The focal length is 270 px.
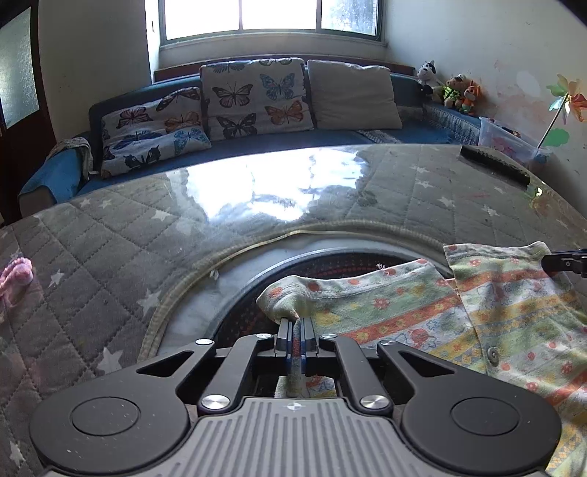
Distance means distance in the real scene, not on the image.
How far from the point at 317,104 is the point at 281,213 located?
1472 millimetres

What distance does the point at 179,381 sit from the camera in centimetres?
6.7

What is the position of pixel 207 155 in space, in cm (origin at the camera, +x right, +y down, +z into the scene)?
(-42.6, -49.5, 119.8)

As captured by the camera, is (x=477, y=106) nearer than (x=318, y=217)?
No

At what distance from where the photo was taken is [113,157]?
107.9cm

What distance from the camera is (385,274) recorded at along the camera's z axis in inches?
8.35

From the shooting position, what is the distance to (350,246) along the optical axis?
0.236 m

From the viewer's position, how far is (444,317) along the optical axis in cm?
17.7

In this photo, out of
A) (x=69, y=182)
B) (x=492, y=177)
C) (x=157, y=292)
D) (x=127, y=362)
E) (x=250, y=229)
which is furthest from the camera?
(x=69, y=182)

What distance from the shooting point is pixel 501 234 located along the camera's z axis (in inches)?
10.05

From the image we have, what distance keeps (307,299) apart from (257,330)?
0.134 feet

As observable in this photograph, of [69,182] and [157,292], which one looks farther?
[69,182]

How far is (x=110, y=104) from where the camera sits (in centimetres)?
112.1

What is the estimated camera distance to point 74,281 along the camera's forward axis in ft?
0.643

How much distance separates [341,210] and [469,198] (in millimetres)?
197

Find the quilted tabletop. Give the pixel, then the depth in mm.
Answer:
(110, 257), 221 mm

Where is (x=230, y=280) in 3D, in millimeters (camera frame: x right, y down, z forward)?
(-51, 18, 208)

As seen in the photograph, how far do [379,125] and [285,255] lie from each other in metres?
1.632

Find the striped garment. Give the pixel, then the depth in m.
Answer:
[422,312], 0.183 m
